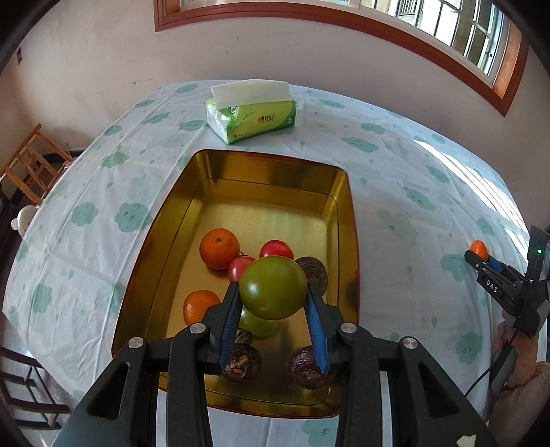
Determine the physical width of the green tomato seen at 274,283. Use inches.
approximately 1.4 in
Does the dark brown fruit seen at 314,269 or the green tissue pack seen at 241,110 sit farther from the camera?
the green tissue pack
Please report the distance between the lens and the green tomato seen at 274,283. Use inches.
approximately 3.9 in
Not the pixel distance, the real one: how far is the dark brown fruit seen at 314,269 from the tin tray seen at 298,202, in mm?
approximately 101 mm
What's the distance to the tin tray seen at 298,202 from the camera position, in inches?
approximately 9.9 in
